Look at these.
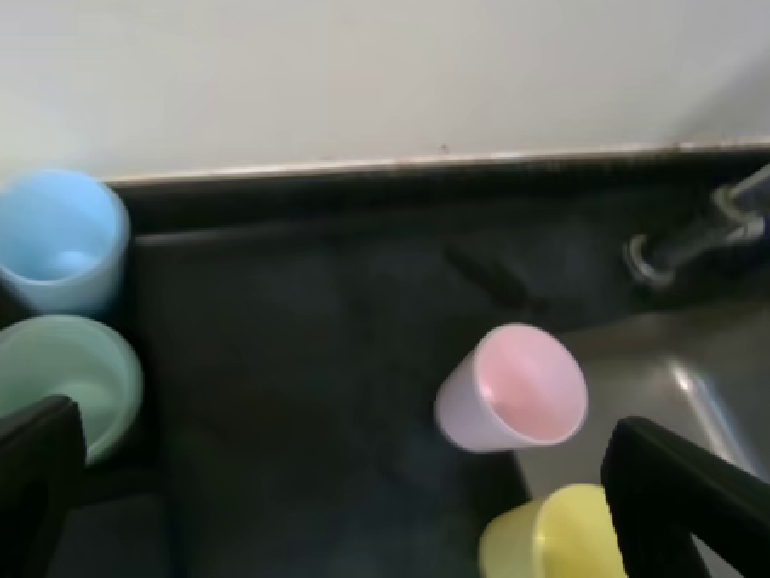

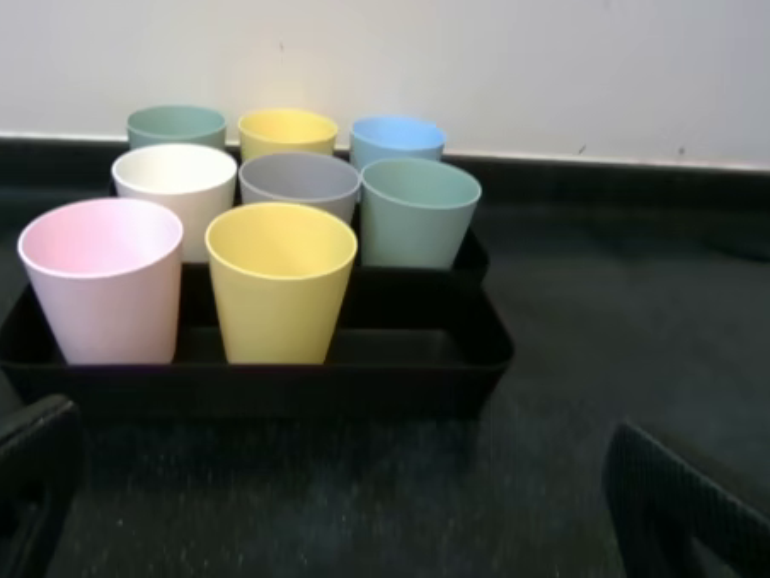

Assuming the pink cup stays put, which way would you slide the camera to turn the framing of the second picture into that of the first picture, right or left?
left

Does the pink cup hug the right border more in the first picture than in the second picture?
yes

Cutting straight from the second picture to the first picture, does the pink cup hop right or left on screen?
right

